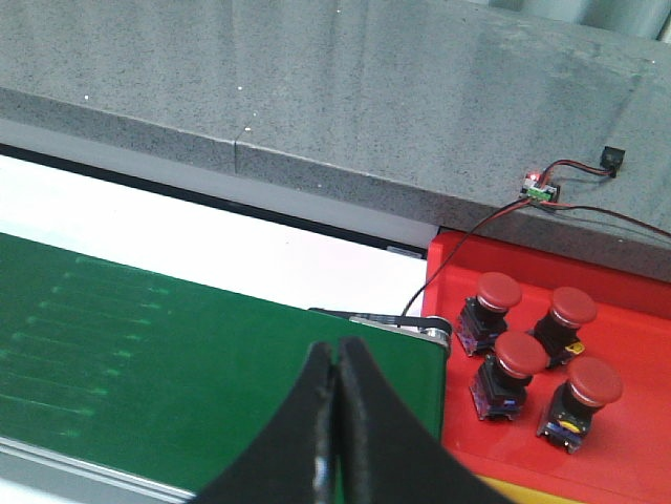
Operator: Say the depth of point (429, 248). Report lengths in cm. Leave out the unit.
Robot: 53.6
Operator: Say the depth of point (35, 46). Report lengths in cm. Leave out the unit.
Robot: 60.7
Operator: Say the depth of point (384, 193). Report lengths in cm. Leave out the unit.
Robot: 50.9
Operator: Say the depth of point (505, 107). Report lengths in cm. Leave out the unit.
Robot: 64.8
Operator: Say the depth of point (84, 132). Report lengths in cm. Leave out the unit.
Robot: 54.7
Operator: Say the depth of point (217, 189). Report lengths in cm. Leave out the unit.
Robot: 57.2
